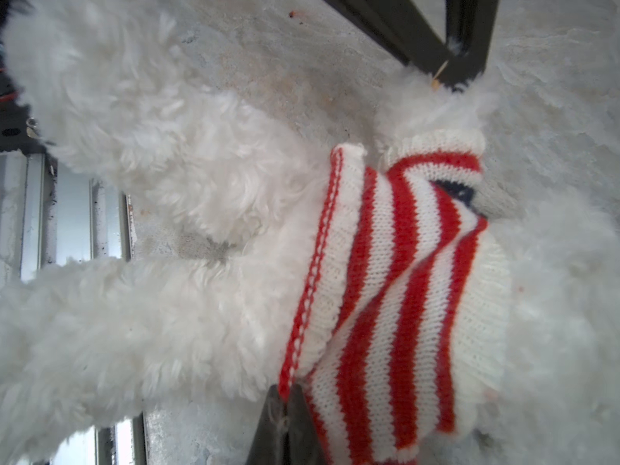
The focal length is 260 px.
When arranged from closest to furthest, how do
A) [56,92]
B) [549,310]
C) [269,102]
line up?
[56,92]
[549,310]
[269,102]

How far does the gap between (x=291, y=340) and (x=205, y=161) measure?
7.8 cm

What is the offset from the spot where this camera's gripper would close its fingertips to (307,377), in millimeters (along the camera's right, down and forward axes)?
(11, -6, 5)

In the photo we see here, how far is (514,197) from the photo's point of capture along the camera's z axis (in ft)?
0.870

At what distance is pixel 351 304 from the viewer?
106mm

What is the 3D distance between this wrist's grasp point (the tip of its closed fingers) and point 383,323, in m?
0.047

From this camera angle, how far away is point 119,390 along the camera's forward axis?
8.8cm

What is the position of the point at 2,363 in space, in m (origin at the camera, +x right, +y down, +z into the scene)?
(-0.107, 0.042, 0.076)

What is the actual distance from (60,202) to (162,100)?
0.438 feet

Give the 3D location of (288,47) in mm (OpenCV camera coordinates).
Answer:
(-24, -175, 278)

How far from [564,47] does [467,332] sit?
463 mm

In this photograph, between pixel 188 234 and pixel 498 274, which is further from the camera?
pixel 188 234

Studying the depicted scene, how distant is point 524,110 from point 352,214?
12.50 inches

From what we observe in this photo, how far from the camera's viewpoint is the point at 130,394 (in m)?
0.090

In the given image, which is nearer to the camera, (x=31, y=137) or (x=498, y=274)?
(x=498, y=274)

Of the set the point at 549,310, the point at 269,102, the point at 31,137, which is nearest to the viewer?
the point at 549,310

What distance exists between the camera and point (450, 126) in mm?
134

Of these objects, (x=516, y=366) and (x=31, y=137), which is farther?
(x=31, y=137)

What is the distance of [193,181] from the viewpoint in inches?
4.40

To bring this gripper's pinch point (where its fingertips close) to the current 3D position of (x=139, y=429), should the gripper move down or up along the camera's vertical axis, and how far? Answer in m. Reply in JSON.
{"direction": "down", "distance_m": 0.045}

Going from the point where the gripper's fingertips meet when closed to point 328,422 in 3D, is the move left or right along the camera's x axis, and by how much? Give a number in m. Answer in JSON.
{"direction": "right", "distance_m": 0.019}

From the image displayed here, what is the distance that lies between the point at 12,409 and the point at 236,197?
0.351 ft

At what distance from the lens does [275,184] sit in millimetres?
120

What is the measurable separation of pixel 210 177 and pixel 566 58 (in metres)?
0.479

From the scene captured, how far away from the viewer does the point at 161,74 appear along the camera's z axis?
10.0cm

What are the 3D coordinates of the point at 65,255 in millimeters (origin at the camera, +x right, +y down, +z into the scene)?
(-159, 14, 151)

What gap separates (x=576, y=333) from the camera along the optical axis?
0.106 meters
